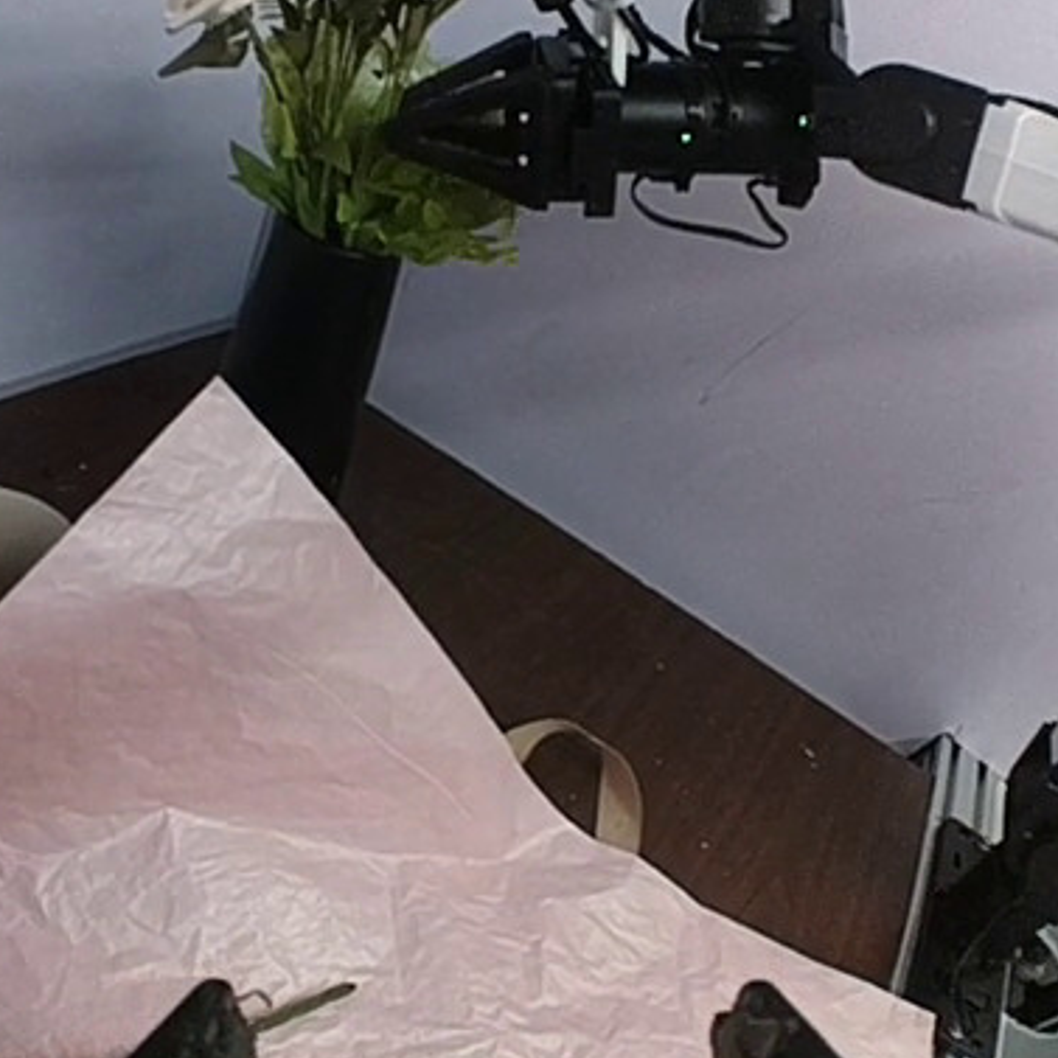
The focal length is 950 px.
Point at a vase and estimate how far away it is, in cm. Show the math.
Location: (304, 343)
Edges: (230, 334), (370, 376)
Apparent size = √((370 - 230)² + (376 - 334)²) = 146 px
Real size ≈ 8.3 cm
Depth = focal length · real size / apparent size = 950 · 8.3 / 146 = 54.0 cm
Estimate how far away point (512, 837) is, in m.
0.467
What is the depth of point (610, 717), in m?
0.587
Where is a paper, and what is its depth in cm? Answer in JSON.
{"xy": [206, 759], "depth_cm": 37.2}
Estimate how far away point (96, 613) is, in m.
0.305
